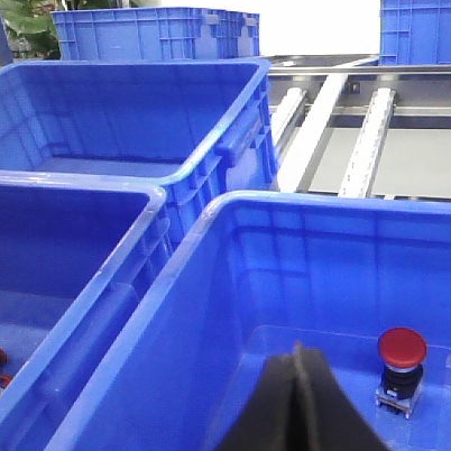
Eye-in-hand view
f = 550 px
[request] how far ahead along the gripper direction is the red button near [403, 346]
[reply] Roughly 290 millimetres.
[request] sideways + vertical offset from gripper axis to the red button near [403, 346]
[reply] You'd move 91 millimetres to the right and 162 millimetres down.
